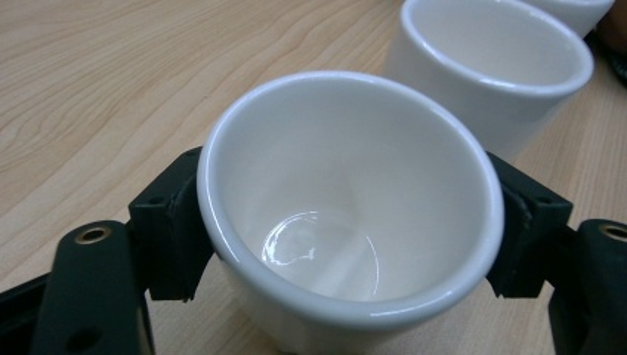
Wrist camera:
### which one closer to camera, the surface at 567,123 or the surface at 127,147?
surface at 127,147

### camera to the surface at 21,119 distance pls
Give it in centimetres. No need to be exact.
15

### Range to the surface at 278,31? Give it in centimetres. No need to be exact.
22

### Tell me how far it is between the surface at 278,31 and the surface at 64,159. Give it in centimetres. No need to be exact.
15

### In this image, which is closer: the surface at 595,56 or the surface at 39,136?
surface at 39,136

### Can you tell how far the surface at 64,159 is from the camera? Give it in centimetres. No need to be exact.
14

